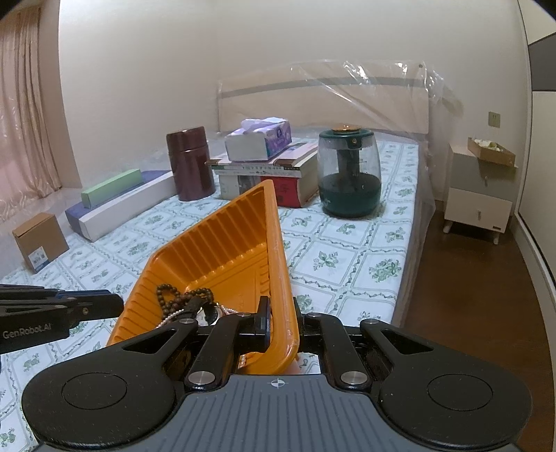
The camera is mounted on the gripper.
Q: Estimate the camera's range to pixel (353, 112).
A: 139 centimetres.
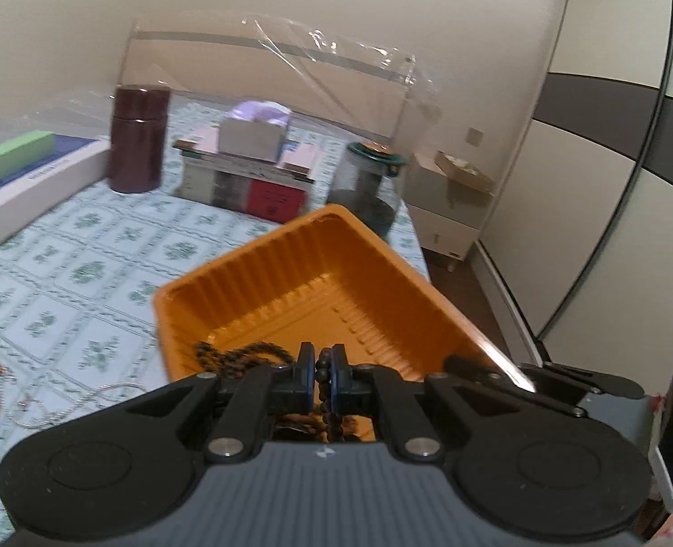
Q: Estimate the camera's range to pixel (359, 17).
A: 130 centimetres.
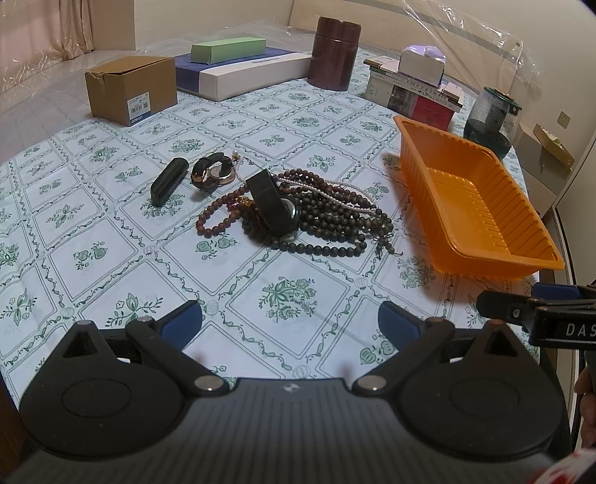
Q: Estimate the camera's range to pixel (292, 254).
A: 26 centimetres.
